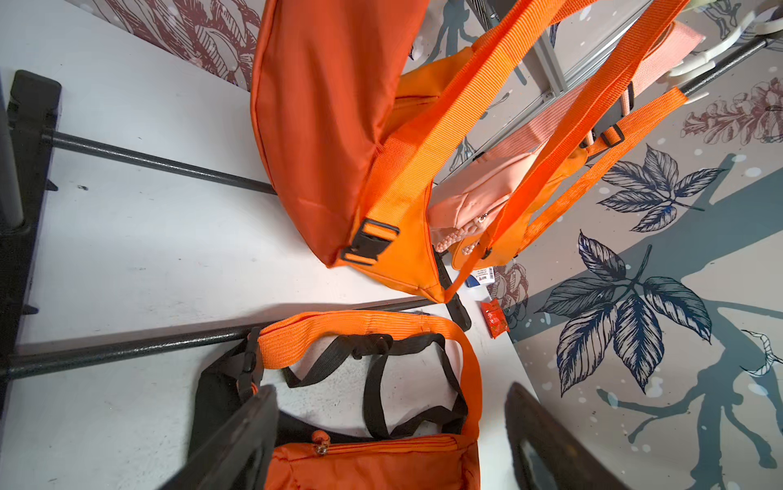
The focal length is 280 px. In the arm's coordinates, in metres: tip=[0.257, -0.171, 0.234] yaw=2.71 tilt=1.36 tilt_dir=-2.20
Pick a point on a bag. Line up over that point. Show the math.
Bag: pixel (319, 458)
Where the gripper would land: (192, 480)
Offset right in the image ≈ 0.082 m
Offset up in the image ≈ 0.017 m
Image right, in the arm's axes = (cos(yaw), sin(yaw)) = (cos(2.71), sin(2.71)) = (-0.908, 0.418)
Image up, in the arm's axes = (-sin(yaw), cos(yaw)) = (-0.418, -0.908)
Move = offset right × image right + offset up × image up = 0.082 × (-0.908, 0.418) + 0.017 × (-0.418, -0.908) = (-0.082, 0.019) m
New position = tip + move = (0.257, -0.171) + (-0.082, 0.019) = (0.175, -0.152) m
Length of the move = √((-0.082)² + 0.019²) = 0.084 m
Lined up before the move (within 0.02 m)? 0.084 ≥ 0.02, so no
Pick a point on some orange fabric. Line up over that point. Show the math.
Orange fabric: pixel (433, 462)
Where the gripper would land: (192, 480)
Offset right in the image ≈ 0.238 m
Offset up in the image ≈ 0.033 m
Image right, in the arm's axes = (cos(yaw), sin(yaw)) = (cos(2.71), sin(2.71)) = (-0.908, 0.418)
Image up, in the arm's axes = (-sin(yaw), cos(yaw)) = (-0.418, -0.908)
Move = offset right × image right + offset up × image up = 0.238 × (-0.908, 0.418) + 0.033 × (-0.418, -0.908) = (-0.230, 0.070) m
New position = tip + move = (0.257, -0.171) + (-0.230, 0.070) = (0.027, -0.101) m
Length of the move = √((-0.230)² + 0.070²) = 0.240 m
Lined up before the move (within 0.02 m)? 0.240 ≥ 0.02, so no
